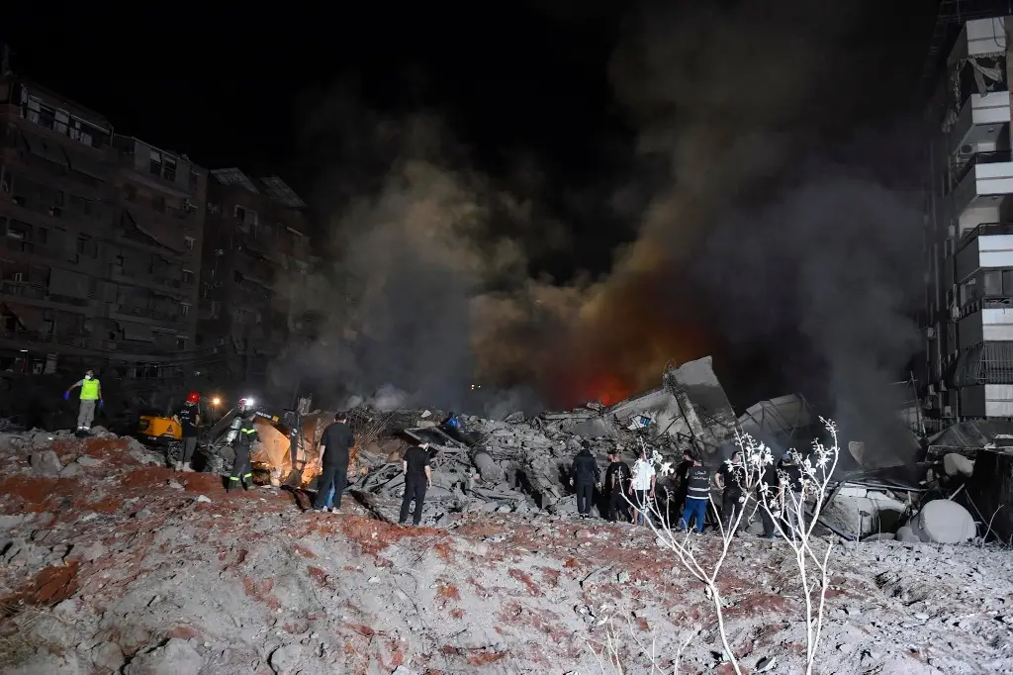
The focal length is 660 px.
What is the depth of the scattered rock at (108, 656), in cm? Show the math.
Opposite edges: (90, 657), (125, 657)
Actual size ~ 31.0 cm
Size in the image = 125 - 90 = 35 px
Depth = focal length * actual size / size in the image = 660 * 31.0 / 35 = 584.6 cm
